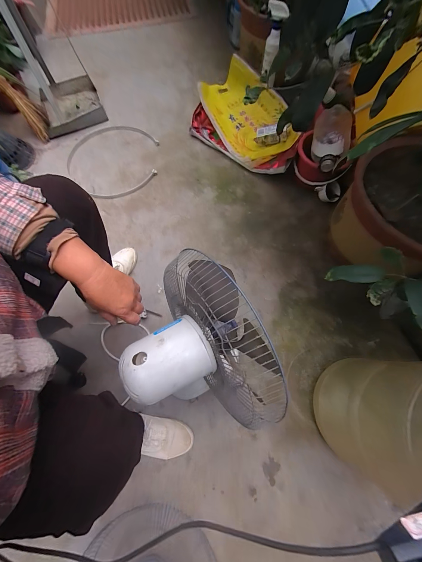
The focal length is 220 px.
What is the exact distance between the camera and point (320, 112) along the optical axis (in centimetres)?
78.5

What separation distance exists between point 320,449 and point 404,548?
0.529 m

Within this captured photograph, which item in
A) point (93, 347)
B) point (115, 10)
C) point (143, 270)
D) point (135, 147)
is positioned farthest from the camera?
point (115, 10)

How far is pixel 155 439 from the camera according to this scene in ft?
1.891

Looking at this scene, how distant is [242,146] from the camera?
98.2cm

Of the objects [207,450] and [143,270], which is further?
[143,270]

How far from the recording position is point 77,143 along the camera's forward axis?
1018 millimetres

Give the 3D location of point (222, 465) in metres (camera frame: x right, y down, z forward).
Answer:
(0.031, 0.517, 0.615)

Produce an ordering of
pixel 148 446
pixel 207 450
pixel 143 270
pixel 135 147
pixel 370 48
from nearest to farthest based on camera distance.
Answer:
pixel 370 48 < pixel 148 446 < pixel 207 450 < pixel 143 270 < pixel 135 147

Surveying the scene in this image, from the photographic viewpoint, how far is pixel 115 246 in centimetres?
84.6

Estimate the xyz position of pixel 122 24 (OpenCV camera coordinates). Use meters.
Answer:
(-0.516, -1.500, 1.281)

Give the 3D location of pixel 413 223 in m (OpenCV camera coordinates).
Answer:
(0.522, -0.149, 0.566)

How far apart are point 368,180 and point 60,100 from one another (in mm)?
1403

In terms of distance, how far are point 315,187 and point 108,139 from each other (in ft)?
3.164

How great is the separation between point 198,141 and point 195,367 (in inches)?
39.96

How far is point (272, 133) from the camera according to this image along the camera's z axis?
35.69 inches

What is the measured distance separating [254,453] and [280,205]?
84.3 cm

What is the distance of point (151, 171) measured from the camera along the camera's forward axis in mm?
937

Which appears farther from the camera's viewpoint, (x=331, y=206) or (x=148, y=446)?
(x=331, y=206)

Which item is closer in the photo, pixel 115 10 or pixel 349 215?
pixel 349 215

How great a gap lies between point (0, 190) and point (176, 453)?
699 mm

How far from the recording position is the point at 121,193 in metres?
0.924

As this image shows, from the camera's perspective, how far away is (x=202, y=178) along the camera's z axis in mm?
934
